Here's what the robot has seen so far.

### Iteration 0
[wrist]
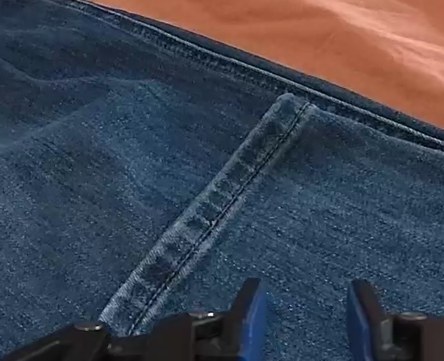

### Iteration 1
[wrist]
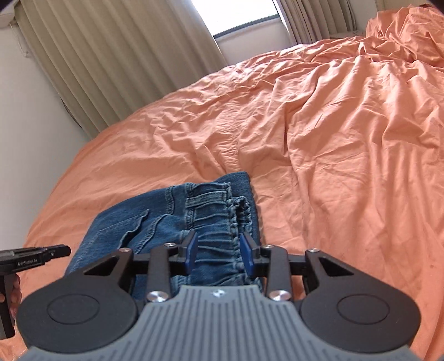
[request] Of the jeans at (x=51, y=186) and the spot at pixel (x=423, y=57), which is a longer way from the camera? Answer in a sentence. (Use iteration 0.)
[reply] That's the spot at pixel (x=423, y=57).
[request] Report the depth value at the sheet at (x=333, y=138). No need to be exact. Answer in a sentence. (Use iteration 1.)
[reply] Its depth is about 29cm.
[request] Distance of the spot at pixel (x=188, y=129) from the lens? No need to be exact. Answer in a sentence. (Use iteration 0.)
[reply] I'd say 25cm.
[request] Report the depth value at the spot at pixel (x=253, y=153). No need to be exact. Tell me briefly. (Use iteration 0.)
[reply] Looks like 24cm.
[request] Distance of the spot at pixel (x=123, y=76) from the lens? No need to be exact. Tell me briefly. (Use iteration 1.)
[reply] Roughly 133cm.
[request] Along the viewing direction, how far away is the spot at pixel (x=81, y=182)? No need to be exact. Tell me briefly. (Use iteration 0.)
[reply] Roughly 24cm from the viewpoint.
